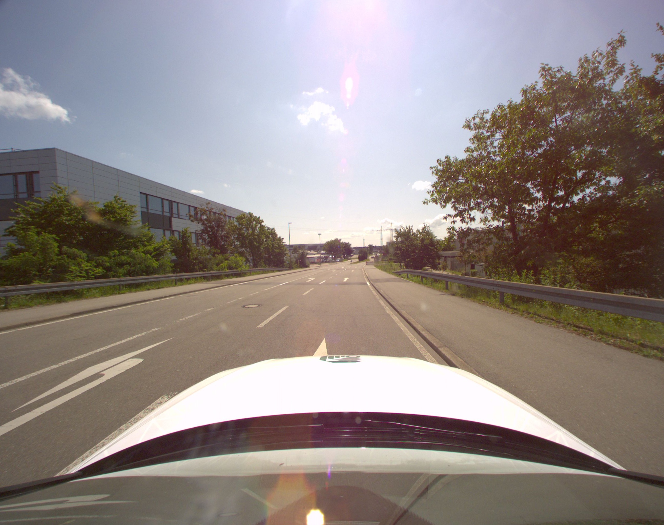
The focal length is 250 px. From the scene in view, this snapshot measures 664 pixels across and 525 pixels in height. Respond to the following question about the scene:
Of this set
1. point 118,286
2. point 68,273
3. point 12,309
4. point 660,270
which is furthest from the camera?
point 118,286

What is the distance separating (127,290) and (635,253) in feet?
66.8

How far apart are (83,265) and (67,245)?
2.97 meters

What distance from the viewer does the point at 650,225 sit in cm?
599

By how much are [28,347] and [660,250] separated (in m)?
14.7

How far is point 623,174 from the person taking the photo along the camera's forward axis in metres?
6.05

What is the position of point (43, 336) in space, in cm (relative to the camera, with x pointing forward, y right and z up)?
(538, -633, -161)

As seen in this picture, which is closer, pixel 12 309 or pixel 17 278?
pixel 12 309

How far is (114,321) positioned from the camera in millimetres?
6598

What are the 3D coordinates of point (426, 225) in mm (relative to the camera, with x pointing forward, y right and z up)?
(37899, 13740, 5259)

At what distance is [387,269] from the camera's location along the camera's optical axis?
31.1 meters

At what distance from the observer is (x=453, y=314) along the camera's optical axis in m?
6.28

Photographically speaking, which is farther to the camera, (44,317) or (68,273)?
(68,273)

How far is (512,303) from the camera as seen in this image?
22.2 ft

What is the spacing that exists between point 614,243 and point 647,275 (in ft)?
3.35

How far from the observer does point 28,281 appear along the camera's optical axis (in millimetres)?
10094

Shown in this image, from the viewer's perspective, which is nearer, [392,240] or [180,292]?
[180,292]

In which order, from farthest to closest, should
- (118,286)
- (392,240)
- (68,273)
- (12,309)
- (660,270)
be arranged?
(392,240) → (118,286) → (68,273) → (12,309) → (660,270)

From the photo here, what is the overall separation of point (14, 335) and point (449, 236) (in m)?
15.7

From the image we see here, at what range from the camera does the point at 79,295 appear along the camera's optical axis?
10326 mm

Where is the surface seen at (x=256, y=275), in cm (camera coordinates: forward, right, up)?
(2834, -919, -159)

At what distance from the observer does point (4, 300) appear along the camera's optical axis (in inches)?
330

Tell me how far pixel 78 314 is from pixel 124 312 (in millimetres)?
1182
